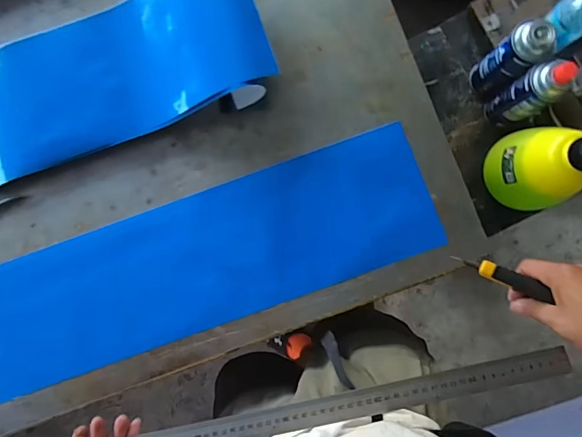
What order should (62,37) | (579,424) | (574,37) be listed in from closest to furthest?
1. (62,37)
2. (574,37)
3. (579,424)

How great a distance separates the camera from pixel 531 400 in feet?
4.29

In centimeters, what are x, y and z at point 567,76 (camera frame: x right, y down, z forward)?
(40.2, -20.7, 57.3)

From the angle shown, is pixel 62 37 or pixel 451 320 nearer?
pixel 62 37

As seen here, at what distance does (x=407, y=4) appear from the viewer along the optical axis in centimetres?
122.1

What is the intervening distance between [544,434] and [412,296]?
22.72 inches

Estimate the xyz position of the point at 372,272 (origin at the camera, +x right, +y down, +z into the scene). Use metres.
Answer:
(0.123, 0.082, 0.596)

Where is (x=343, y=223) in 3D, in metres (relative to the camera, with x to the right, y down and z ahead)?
(0.081, 0.007, 0.606)

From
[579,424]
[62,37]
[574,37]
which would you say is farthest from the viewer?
[579,424]

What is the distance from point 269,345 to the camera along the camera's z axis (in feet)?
4.23

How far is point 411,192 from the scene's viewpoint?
1.962 ft

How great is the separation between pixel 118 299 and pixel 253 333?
0.781ft

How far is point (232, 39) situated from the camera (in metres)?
0.57

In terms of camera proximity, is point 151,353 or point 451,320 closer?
point 151,353

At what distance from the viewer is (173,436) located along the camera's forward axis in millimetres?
443

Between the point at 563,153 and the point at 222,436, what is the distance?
587 mm

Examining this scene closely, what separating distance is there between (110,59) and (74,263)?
0.32 metres

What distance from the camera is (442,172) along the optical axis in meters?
0.59

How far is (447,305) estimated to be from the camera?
1325 millimetres

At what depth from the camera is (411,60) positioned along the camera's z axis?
595 millimetres

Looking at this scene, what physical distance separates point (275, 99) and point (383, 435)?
1.515 feet

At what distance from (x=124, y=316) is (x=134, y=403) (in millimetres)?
829
